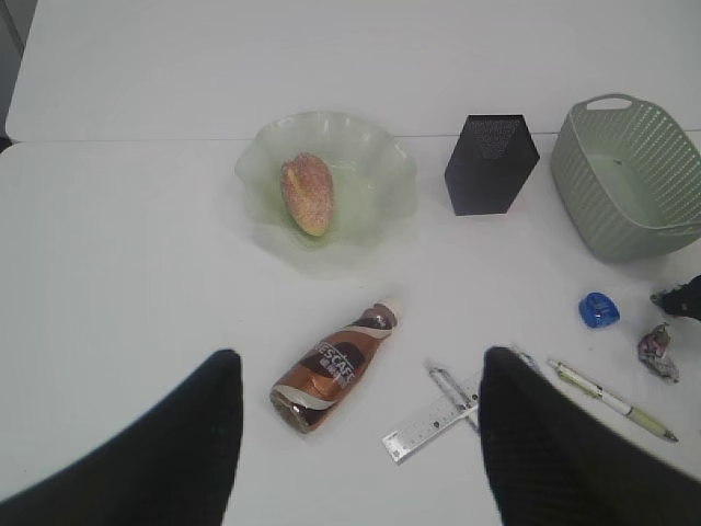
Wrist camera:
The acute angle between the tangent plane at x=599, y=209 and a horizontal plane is 88 degrees.
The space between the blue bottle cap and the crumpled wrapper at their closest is 33 mm.
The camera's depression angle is 59 degrees.
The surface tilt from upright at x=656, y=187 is 16 degrees.
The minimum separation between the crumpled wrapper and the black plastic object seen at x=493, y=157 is 213 mm.
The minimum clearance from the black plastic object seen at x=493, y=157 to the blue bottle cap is 141 mm.
